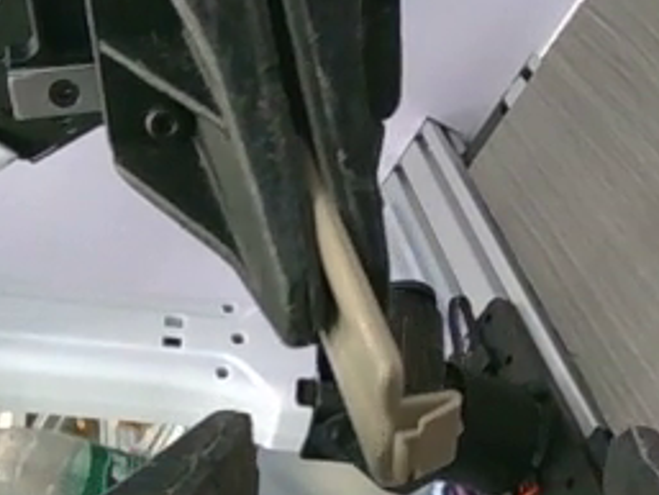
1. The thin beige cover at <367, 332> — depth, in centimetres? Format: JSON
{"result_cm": 15.3}
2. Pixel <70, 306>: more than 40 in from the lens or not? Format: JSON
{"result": false}
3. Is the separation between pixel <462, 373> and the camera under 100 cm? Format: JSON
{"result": true}
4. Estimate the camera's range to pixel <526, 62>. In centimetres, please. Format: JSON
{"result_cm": 78.1}
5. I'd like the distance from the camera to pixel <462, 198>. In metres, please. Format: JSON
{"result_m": 0.761}
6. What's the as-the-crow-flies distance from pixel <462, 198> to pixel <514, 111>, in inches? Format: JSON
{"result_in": 2.7}
